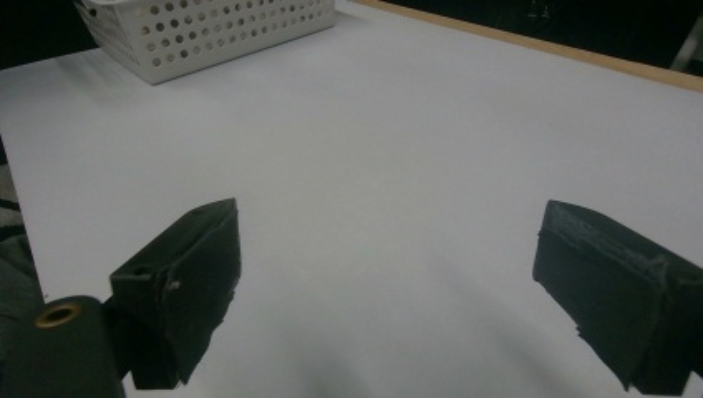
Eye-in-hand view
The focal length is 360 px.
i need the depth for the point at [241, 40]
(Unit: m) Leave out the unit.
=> 0.431
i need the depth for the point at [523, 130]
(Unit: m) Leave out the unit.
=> 0.300
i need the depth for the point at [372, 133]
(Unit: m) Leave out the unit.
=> 0.303
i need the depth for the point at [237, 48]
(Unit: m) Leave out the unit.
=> 0.434
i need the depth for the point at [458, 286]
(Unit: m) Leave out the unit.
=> 0.191
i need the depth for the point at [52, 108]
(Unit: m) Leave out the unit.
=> 0.365
